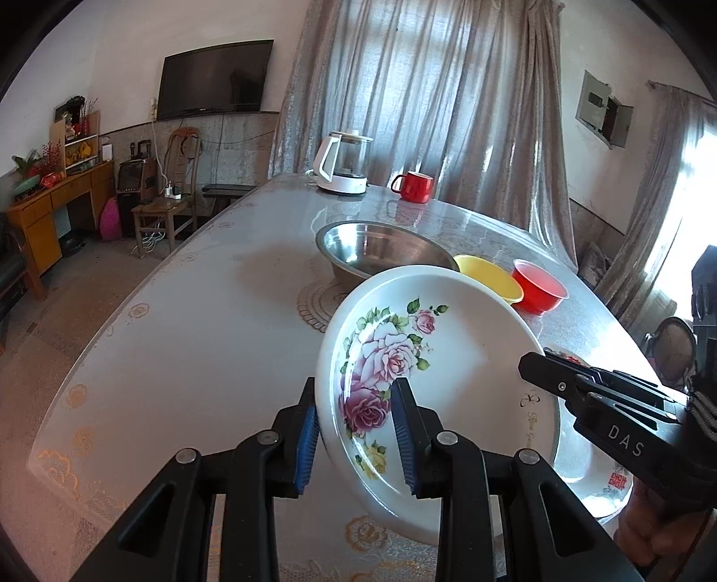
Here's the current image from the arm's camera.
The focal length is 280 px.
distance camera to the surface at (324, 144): 572 mm
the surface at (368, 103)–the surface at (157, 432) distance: 1991 mm
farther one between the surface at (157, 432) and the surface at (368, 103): the surface at (368, 103)
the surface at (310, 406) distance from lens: 96 mm
